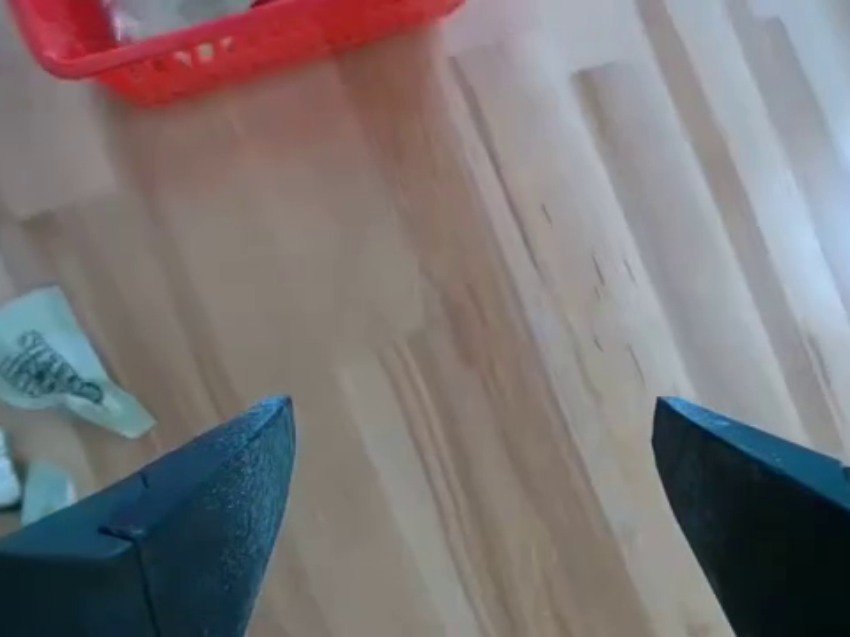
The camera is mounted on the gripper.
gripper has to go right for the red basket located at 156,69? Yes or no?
no
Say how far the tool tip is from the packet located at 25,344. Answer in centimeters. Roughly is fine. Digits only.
16
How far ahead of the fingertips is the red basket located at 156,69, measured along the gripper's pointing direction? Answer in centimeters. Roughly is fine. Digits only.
8
